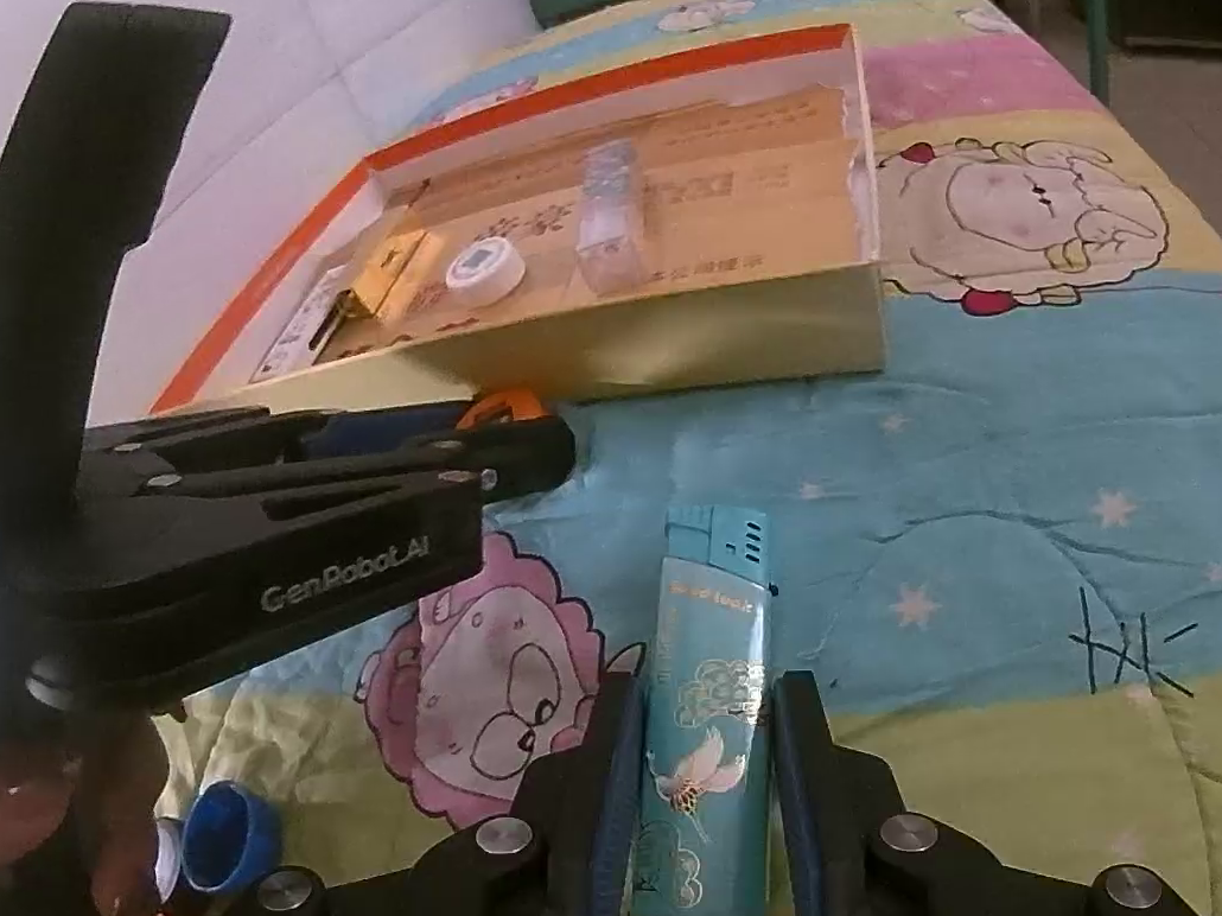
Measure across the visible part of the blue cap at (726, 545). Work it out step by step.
Physical size: about 2.0 cm
Edges: (667, 545), (769, 545)
Size in pixels = 769 - 667 = 102 px
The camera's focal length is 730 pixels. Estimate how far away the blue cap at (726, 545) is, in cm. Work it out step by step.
Distance from the camera = focal length * physical size / size in pixels = 730 * 2.0 / 102 = 14.3 cm
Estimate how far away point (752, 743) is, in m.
0.117
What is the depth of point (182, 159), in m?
0.346
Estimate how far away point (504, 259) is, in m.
0.256
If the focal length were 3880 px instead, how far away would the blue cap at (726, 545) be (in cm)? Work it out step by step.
Distance from the camera = focal length * physical size / size in pixels = 3880 * 2.0 / 102 = 76.1 cm
